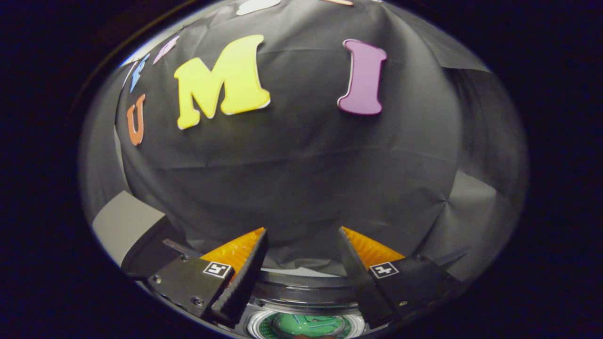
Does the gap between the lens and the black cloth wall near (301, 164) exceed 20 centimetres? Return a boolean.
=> true
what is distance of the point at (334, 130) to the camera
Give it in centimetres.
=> 42.7
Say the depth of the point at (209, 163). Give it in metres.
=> 0.472
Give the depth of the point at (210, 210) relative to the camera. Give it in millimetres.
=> 582
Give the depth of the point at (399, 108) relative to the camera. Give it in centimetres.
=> 37.0
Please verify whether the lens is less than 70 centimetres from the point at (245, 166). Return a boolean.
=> true
